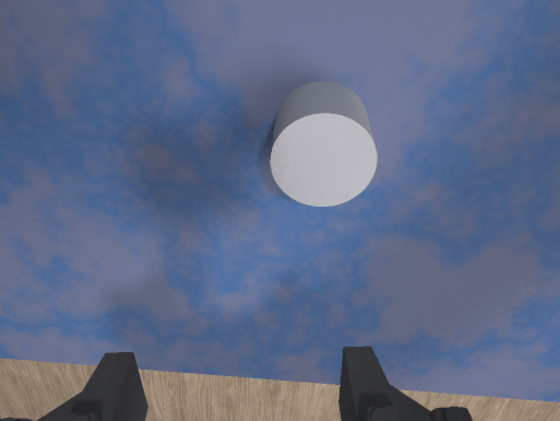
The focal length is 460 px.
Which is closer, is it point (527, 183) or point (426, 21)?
point (426, 21)

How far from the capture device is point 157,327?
239mm

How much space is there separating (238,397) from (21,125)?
4.396 feet

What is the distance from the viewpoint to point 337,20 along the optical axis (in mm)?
147

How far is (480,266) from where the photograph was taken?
204 mm

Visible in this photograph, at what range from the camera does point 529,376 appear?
0.248 meters

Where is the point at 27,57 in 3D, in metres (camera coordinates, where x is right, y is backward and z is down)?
(-0.087, -0.159, -0.052)

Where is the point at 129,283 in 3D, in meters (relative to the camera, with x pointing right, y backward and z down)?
(-0.073, -0.221, 0.036)

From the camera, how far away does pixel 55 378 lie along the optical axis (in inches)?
53.57

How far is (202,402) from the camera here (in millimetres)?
1399

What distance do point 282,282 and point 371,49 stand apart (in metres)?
0.112

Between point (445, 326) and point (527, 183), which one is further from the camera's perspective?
point (445, 326)

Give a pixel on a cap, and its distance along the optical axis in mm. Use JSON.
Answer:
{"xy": [322, 144], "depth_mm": 143}

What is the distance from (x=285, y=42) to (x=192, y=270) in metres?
0.112

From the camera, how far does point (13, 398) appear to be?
1.435 m

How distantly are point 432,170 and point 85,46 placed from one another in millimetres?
132

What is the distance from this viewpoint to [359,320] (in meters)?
0.229
